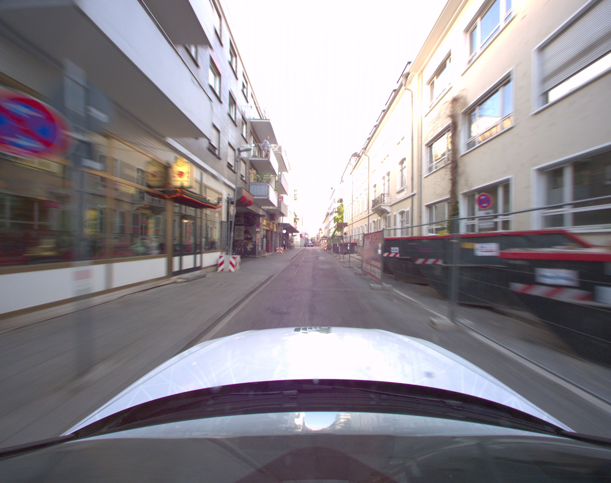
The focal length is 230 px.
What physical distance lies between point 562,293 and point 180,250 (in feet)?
30.1

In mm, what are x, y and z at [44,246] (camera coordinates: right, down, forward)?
(-4768, 119, 4109)

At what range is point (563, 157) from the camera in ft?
21.7

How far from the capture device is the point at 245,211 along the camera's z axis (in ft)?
66.8

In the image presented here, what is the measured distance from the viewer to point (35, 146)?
7.55 ft

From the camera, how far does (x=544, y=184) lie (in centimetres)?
741

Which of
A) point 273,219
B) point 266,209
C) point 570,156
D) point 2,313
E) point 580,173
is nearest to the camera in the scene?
point 2,313

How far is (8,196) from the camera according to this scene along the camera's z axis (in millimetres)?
3464

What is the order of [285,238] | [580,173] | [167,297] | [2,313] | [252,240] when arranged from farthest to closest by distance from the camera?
[285,238], [252,240], [580,173], [167,297], [2,313]

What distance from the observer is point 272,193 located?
17292 millimetres

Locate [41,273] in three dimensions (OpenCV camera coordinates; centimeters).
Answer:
(-452, 55, 385)

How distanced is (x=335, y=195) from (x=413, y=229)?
6112 centimetres

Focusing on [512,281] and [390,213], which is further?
[390,213]

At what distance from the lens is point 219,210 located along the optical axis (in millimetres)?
11145

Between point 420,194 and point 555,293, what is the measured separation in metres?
13.1

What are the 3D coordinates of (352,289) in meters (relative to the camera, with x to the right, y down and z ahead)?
(1.37, 1.52, 7.23)

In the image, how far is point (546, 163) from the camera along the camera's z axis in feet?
23.3

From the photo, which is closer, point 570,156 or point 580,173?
point 570,156

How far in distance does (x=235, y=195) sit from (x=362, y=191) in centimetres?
2281

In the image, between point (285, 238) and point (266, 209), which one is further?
point (285, 238)

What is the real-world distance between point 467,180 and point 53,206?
1385cm

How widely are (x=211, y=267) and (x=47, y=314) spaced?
6.53 metres

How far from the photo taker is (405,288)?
7.69 m
